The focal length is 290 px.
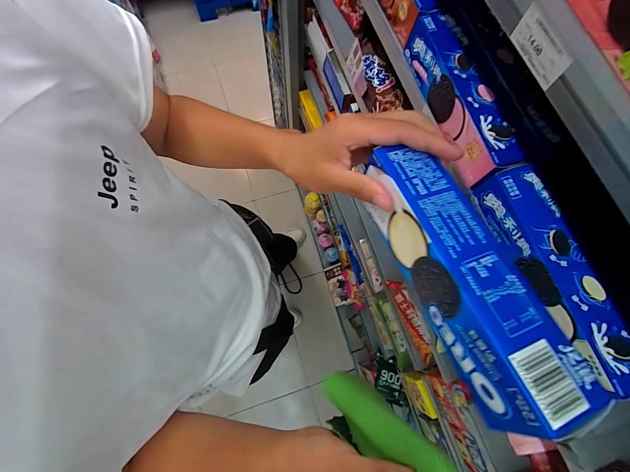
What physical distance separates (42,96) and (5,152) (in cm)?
5.2

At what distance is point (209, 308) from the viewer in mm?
362

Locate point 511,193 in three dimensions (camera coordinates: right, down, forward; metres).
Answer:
(0.189, -0.041, 0.281)

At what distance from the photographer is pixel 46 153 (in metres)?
0.186

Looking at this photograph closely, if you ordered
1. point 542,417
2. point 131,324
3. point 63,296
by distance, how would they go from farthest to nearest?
point 131,324 > point 63,296 > point 542,417

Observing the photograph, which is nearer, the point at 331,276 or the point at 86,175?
the point at 86,175

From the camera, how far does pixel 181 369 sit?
0.317m

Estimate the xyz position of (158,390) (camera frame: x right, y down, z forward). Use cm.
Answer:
(-15.2, 15.0, 28.5)

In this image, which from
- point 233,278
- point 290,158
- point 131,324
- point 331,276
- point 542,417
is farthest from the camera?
point 331,276

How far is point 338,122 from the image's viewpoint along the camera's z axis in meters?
0.244

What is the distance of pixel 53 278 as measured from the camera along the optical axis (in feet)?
0.607

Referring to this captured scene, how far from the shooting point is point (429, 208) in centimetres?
21.2

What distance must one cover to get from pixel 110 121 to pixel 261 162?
0.143m

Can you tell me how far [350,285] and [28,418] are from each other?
39.75 inches

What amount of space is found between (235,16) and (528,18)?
7.688 feet

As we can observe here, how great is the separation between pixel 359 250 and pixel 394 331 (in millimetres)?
252

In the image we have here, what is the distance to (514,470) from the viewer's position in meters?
0.426

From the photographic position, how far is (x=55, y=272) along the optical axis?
186 millimetres

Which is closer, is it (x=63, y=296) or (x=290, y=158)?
(x=63, y=296)

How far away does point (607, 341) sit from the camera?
243mm

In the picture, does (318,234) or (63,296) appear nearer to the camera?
(63,296)

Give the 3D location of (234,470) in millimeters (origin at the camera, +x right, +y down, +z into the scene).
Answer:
(-84, 246, 307)

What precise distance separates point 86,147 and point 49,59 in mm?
61
